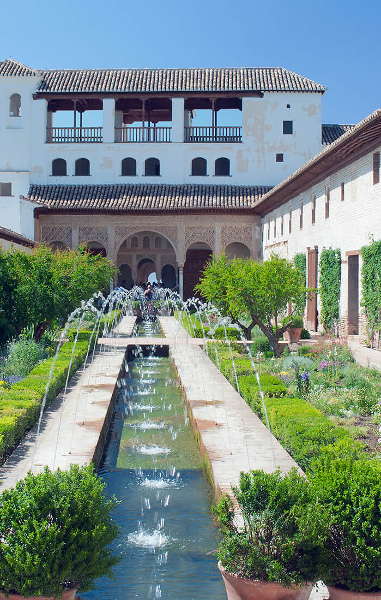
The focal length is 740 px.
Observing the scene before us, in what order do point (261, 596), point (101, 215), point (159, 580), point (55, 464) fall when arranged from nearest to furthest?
point (261, 596) → point (159, 580) → point (55, 464) → point (101, 215)

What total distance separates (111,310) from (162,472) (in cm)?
2002

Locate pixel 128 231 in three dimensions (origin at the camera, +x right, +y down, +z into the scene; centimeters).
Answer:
(-285, -315, 3365)

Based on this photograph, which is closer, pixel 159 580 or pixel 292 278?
pixel 159 580

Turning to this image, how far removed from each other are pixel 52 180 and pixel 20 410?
2842 centimetres

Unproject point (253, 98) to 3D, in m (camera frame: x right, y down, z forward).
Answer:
(3.07, -9.90, 36.17)

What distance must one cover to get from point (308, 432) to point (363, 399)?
2829 mm

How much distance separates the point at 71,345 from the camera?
17.1 meters

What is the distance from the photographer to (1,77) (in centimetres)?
3563

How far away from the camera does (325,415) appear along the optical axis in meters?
9.58

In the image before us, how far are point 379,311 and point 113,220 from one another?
1980 cm

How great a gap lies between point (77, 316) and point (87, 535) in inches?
768

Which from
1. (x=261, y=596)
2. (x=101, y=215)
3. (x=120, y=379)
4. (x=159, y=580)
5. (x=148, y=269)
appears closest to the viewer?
(x=261, y=596)

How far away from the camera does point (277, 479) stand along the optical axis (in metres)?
3.97

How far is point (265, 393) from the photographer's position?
10838mm

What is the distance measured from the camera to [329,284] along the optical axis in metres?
19.7

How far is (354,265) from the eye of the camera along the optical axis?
59.0 ft

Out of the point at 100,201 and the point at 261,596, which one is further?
the point at 100,201

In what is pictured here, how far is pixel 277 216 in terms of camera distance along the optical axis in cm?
2922

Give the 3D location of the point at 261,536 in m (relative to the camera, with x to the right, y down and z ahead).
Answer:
(0.35, 1.18, 3.74)

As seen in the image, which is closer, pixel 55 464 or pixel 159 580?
pixel 159 580

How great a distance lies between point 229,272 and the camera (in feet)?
56.0

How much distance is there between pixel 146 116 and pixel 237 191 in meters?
6.85
